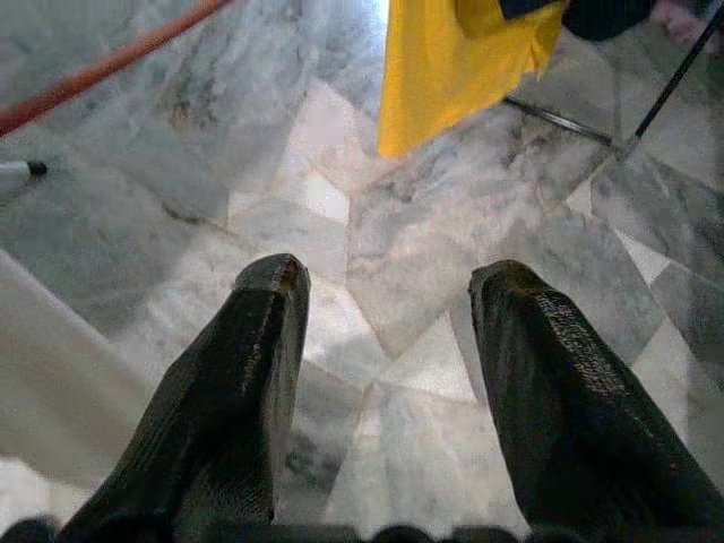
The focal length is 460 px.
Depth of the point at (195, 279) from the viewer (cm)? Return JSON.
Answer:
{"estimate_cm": 80.4}
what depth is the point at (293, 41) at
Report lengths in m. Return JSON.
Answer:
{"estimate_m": 1.153}
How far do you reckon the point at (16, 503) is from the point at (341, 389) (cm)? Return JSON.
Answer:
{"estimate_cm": 45.9}
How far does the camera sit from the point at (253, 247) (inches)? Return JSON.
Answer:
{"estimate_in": 33.4}
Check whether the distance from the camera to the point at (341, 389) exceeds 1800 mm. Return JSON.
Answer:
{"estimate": false}
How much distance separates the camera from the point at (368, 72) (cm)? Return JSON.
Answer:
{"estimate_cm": 113.3}
